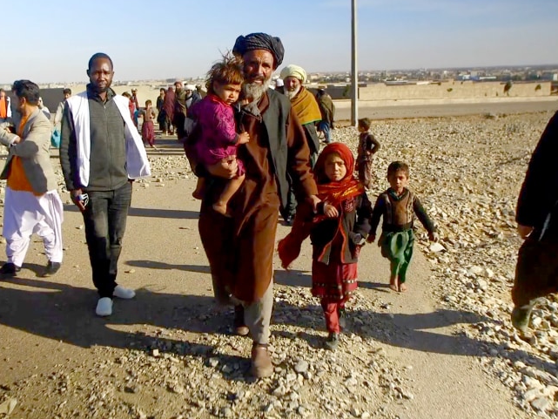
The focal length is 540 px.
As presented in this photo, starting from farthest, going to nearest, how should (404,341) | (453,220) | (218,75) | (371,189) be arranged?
(371,189) > (453,220) > (404,341) > (218,75)

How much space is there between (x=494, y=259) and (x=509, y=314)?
156cm

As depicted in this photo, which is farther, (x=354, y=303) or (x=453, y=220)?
(x=453, y=220)

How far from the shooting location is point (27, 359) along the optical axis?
3.60 m

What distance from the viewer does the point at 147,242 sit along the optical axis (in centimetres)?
627

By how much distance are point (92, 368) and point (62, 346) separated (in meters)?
0.46

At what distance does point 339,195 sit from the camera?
374 centimetres

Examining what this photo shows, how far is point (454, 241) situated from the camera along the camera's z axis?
6.70 meters

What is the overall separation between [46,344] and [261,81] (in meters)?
2.41

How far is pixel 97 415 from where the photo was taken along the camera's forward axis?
2.98 meters

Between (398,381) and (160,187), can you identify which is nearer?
(398,381)

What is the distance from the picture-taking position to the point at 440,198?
885 cm

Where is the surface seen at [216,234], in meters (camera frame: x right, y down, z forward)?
(-0.39, 0.16, 3.30)

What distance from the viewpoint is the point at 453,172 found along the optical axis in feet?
35.7

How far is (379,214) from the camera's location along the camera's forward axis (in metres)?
4.56

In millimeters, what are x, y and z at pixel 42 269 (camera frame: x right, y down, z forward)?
(-2385, 605, 5328)

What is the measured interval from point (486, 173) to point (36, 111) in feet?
28.2

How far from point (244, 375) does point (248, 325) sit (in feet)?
1.01

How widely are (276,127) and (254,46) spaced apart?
0.49m

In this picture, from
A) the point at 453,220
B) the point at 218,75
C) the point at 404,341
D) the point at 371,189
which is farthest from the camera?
the point at 371,189

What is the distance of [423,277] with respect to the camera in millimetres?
5232

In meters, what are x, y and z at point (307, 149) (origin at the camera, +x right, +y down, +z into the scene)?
(0.18, -0.38, 3.44)

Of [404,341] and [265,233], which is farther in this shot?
[404,341]
